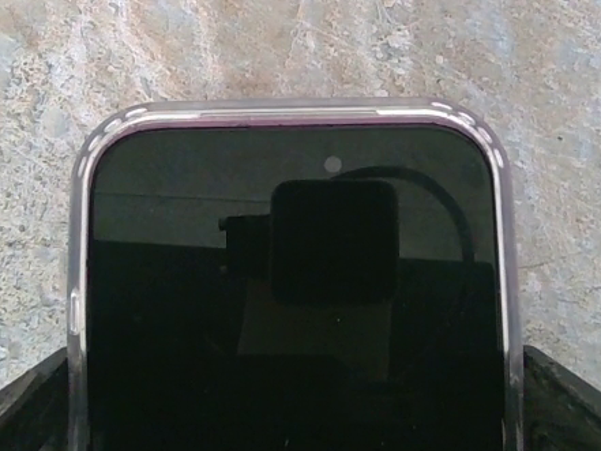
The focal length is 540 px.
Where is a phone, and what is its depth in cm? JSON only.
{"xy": [293, 322], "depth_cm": 8.9}
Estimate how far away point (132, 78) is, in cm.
10.7
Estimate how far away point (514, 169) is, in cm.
10.5
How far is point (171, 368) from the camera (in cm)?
8.9
